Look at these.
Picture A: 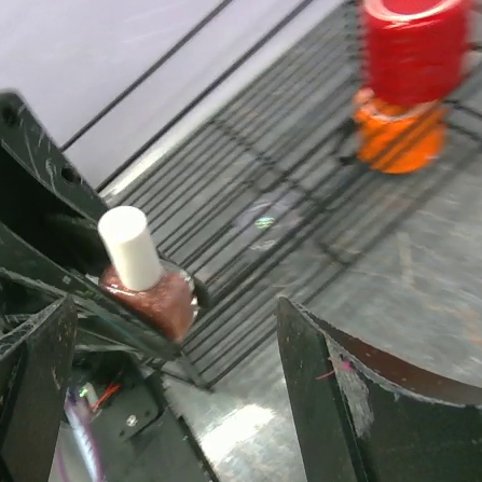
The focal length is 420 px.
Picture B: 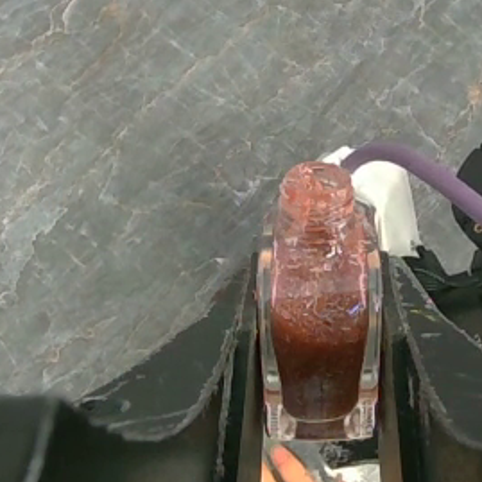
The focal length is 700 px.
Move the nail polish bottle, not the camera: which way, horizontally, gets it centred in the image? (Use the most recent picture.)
left

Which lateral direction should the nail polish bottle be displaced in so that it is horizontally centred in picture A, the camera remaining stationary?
right

